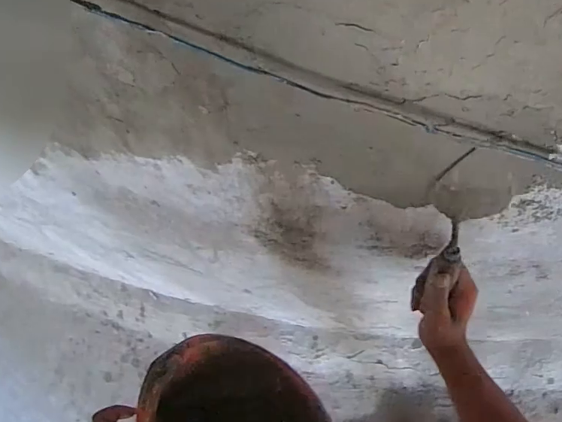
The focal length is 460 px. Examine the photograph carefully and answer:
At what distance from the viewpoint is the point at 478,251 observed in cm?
61.9

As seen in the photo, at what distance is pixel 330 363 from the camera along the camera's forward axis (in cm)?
140.7

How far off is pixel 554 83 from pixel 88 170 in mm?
663

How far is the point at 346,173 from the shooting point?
0.499m

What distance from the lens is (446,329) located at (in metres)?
0.524

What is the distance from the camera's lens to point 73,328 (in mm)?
1576

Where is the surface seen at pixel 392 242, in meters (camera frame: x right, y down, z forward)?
(0.159, 0.046, 0.652)

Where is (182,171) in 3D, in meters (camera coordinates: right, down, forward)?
(-0.132, -0.048, 0.610)

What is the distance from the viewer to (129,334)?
158.1 cm

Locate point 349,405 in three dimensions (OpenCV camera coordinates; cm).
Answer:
(18.1, 63.4, 140.4)

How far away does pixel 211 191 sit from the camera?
63.9cm

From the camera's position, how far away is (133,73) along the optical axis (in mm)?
440

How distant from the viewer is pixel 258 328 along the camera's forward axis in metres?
1.458
